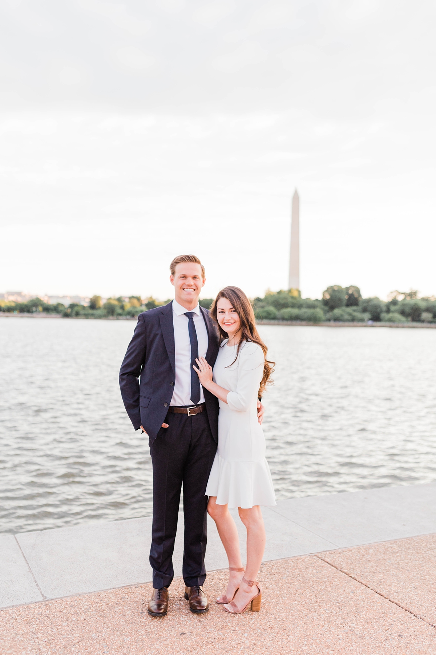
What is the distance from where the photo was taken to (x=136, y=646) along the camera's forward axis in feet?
10.4

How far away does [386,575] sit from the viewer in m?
4.14

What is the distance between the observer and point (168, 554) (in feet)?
12.1

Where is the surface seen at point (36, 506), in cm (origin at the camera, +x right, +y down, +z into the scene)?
(-270, 267, 841)

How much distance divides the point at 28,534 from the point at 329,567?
2.46 meters

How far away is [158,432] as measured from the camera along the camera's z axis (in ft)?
12.0

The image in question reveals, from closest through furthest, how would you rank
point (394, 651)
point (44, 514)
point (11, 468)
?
point (394, 651) < point (44, 514) < point (11, 468)

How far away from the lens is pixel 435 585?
399 centimetres

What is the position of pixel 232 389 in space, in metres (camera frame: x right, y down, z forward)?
(0.09, 0.41, 3.71)

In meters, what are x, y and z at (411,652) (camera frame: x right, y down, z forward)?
(1.09, 1.84, 3.19)

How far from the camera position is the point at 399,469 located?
11.2 m

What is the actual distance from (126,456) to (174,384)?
823 cm

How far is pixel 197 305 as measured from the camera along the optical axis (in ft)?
12.9

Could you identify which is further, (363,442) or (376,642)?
(363,442)

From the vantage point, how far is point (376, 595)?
383cm

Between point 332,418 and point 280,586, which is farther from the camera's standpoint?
point 332,418

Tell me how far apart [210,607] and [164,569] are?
39cm

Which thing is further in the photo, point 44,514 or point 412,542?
point 44,514

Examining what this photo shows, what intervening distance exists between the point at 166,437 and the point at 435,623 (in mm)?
2018

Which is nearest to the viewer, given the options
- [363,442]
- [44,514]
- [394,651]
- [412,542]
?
[394,651]

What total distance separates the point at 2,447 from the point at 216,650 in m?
9.83

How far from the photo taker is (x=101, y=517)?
8031 mm

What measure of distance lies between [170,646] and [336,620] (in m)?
1.06
